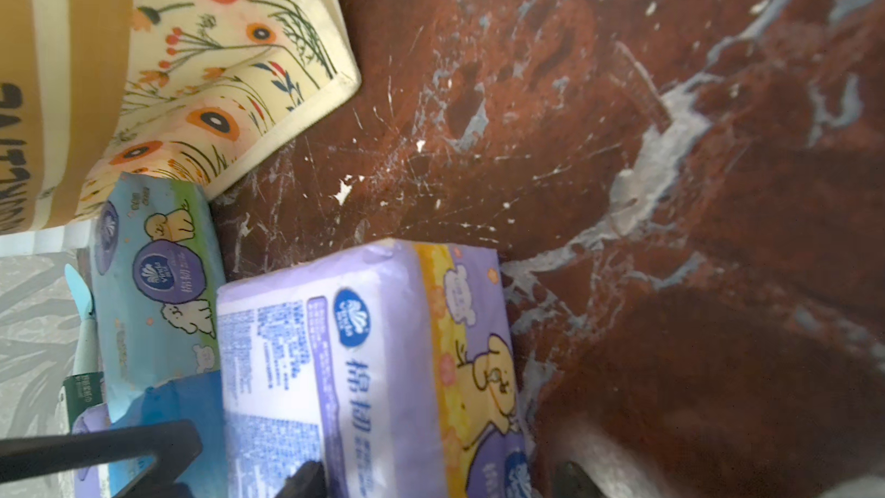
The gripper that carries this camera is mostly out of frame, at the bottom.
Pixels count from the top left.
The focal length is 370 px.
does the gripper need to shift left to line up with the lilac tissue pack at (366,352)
yes
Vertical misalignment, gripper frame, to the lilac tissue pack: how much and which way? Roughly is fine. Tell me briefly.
0.03 m up in the wrist view.
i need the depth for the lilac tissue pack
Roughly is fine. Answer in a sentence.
It's 0.09 m away.
